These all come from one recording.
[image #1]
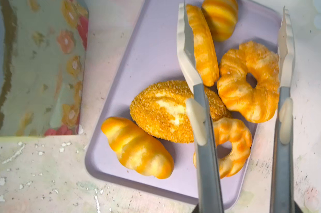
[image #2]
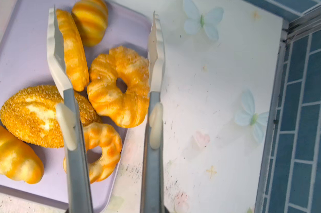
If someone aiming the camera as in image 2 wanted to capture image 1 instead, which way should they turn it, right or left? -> left
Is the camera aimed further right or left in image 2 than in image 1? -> right
